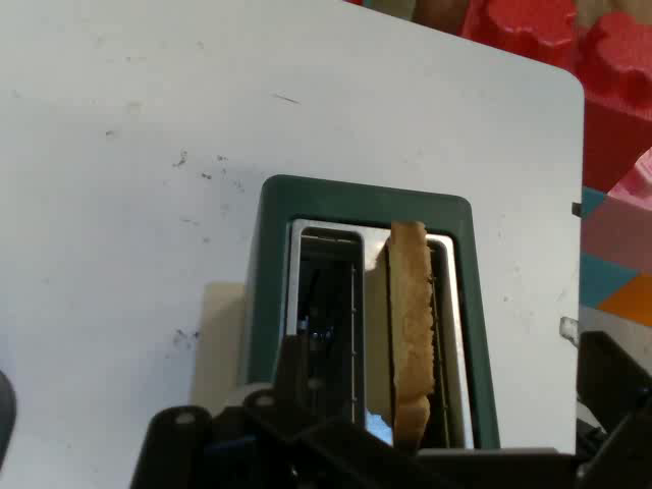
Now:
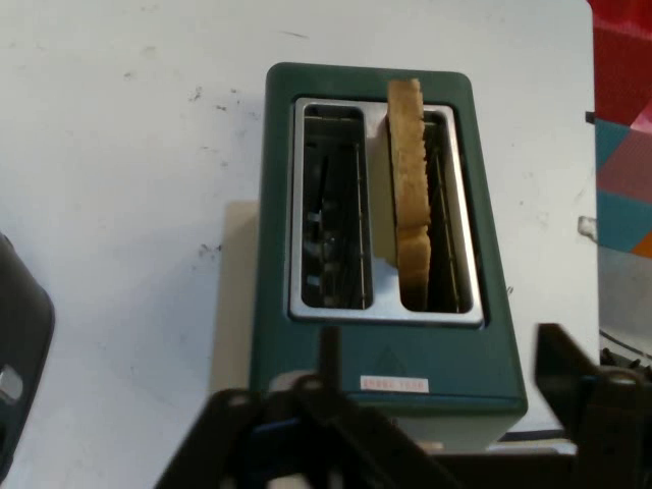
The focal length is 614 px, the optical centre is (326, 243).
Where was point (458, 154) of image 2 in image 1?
[457, 291]
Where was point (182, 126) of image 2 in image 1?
[164, 195]
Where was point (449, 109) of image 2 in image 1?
[449, 239]
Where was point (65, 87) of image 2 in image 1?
[42, 143]
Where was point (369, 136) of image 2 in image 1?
[367, 267]
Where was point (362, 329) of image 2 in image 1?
out of view
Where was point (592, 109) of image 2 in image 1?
[579, 199]
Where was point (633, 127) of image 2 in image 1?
[610, 194]
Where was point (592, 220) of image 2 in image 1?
[574, 322]
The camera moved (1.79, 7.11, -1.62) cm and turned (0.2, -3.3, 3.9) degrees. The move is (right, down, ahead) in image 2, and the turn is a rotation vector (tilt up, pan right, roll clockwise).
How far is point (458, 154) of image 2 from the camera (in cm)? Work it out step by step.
Match in image 1: (457, 291)
Lens distortion: small
Corrected for the turn = (457, 291) rotated by (-0.2, 3.3, -3.9) degrees = (498, 283)
Disparity in y = 283 - 154 = 129 px
Pixels from centre = 283 - 243 = 40 px
Depth = (focal length · move down - pixels from centre · move ahead) / disparity = (614 · 7.11 - 40 · (-1.62)) / 129 = (4365.54 - (-64.8)) / 129 = 4430.34 / 129 = 34.3 cm
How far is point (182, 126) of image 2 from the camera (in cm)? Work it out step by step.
Match in image 1: (164, 195)
Lens distortion: small
Corrected for the turn = (164, 195) rotated by (-0.2, 3.3, -3.9) degrees = (199, 208)
Disparity in y = 208 - 126 = 82 px
Pixels from centre = 208 - 243 = -35 px
Depth = (focal length · move down - pixels from centre · move ahead) / disparity = (614 · 7.11 - (-35) · (-1.62)) / 82 = (4365.54 - 56.7) / 82 = 4308.84 / 82 = 52.5 cm
